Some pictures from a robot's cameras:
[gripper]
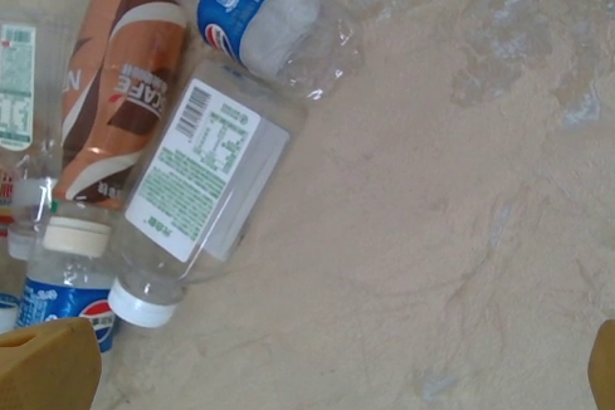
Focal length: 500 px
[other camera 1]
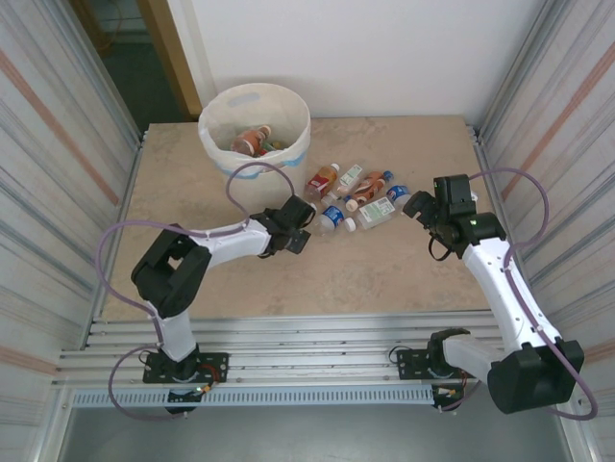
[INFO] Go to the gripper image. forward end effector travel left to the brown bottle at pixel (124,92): 20 cm.
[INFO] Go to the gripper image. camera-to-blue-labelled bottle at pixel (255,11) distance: 27 cm.
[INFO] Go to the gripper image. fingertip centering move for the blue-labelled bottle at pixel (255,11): Left: 5 cm, up: 3 cm.
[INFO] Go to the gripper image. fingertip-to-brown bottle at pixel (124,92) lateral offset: Left: 13 cm.
